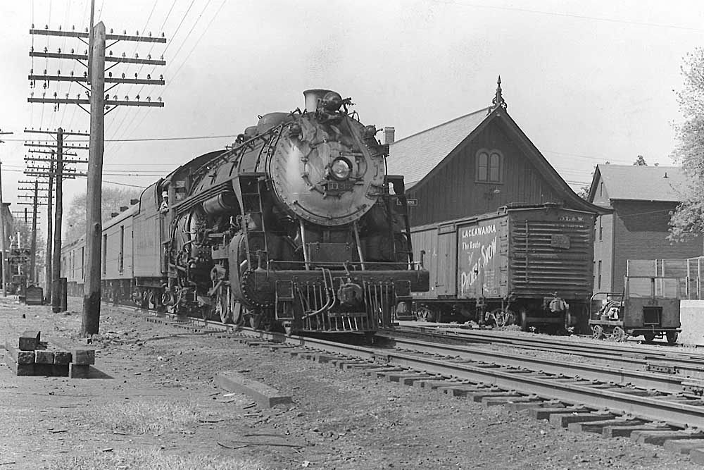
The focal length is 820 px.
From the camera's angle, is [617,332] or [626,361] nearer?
[626,361]

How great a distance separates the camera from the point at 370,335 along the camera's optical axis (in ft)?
46.8

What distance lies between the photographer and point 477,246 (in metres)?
21.8

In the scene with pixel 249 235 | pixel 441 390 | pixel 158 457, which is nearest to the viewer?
pixel 158 457

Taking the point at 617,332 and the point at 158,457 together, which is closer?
the point at 158,457

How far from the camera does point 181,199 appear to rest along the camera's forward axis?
733 inches

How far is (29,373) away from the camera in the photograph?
33.3 ft

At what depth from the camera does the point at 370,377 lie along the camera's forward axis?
9.45 m

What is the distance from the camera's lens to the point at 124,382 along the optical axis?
9.94m

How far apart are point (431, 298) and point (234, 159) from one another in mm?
10372

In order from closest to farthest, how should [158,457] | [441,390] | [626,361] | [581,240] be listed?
1. [158,457]
2. [441,390]
3. [626,361]
4. [581,240]

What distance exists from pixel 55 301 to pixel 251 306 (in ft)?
60.6

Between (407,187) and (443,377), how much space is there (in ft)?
83.2

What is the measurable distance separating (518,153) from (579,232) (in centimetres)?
1590

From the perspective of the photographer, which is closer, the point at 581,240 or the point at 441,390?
the point at 441,390

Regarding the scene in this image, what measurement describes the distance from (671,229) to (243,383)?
3799 centimetres

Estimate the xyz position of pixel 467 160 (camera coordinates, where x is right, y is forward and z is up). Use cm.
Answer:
(488, 3475, 314)

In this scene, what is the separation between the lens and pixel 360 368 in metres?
10.0

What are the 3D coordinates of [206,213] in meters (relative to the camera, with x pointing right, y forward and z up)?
(-2.83, 16.06, 0.43)

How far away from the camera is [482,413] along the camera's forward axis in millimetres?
7027

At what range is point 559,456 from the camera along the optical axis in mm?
5613

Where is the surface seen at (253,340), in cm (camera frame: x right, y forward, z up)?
(-163, 1367, -175)

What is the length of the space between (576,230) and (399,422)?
14.1 meters
